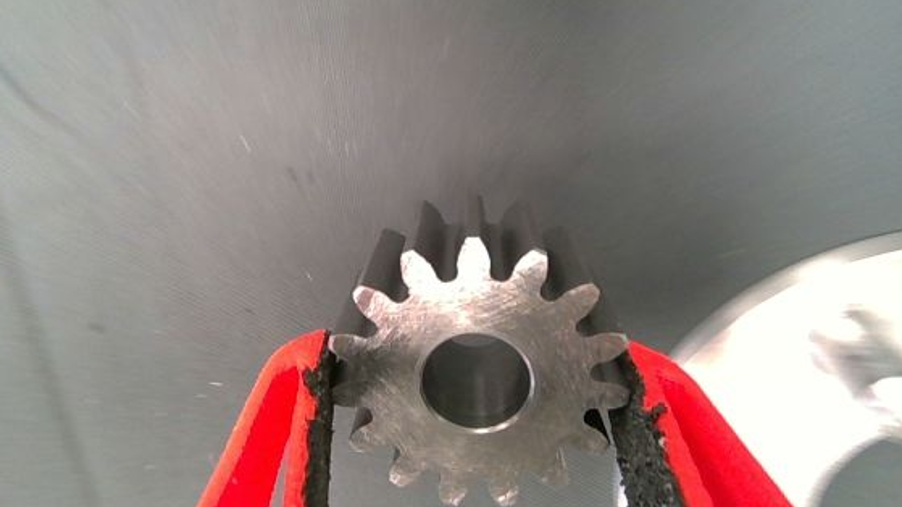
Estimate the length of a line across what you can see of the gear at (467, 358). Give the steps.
Real size ≈ 3.5 cm
Endpoints: (401, 286), (566, 466)
Apparent size = √((566 - 401)² + (466 - 286)²) = 244 px
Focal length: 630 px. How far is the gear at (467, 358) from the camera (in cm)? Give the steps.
Distance from the camera = focal length · real size / apparent size = 630 · 3.5 / 244 = 9.0 cm
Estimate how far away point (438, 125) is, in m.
0.129
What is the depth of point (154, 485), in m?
0.168
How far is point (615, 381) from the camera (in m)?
0.084
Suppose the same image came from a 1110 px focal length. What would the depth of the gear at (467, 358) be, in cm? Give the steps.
Distance from the camera = focal length · real size / apparent size = 1110 · 3.5 / 244 = 15.9 cm
